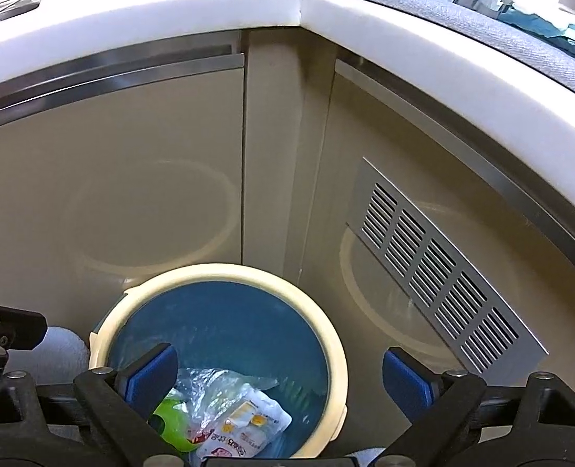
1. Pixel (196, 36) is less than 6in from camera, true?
No
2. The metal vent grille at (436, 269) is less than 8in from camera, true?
No
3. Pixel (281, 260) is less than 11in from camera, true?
No
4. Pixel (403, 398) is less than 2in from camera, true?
No
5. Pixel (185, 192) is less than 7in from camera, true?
No
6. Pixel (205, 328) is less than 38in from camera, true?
Yes
